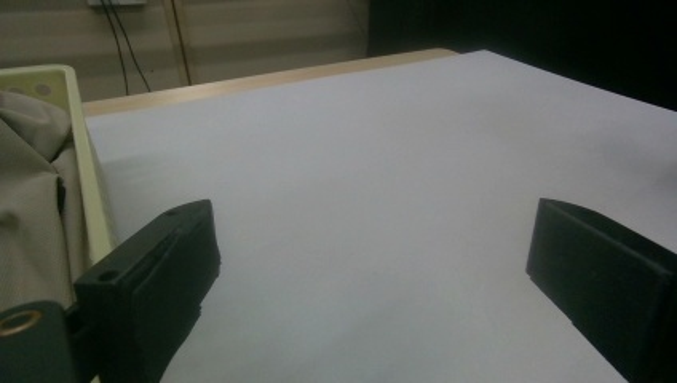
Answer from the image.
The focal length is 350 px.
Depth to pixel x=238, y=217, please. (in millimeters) Approx. 248 millimetres.
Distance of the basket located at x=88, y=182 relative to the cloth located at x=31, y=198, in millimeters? Approx. 45 millimetres.
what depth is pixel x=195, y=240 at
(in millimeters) Approx. 79 millimetres.
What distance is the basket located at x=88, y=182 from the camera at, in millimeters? Approx. 141 millimetres.
